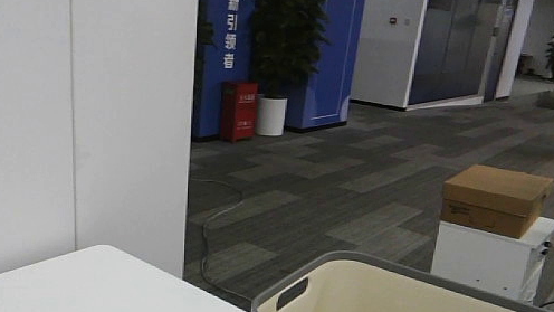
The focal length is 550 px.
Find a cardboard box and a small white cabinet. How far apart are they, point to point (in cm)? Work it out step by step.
Cardboard box: pixel (497, 197), depth ≈ 195.2 cm
Small white cabinet: pixel (488, 258), depth ≈ 203.2 cm
Gap in the image plane ≈ 22.1 cm
Depth gap = 203.2 − 195.2 = 8.0 cm
Distance = √(gap in the image plane² + depth gap²) = √(22.1² + 8.0²) = 23.5 cm
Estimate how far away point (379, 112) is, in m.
7.600
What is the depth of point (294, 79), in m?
5.783
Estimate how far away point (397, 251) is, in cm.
322.5
